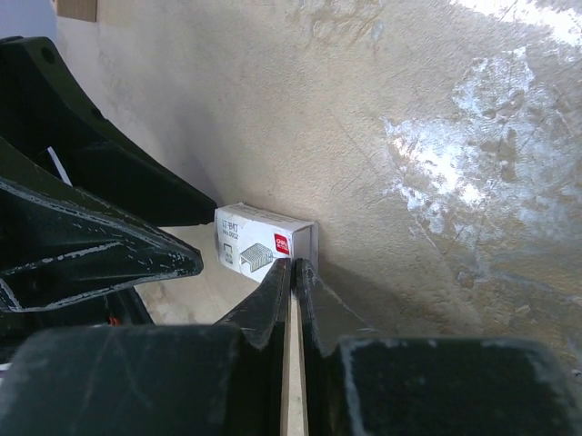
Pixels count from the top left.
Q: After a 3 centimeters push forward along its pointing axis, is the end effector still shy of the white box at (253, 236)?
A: no
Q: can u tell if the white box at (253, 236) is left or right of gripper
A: left
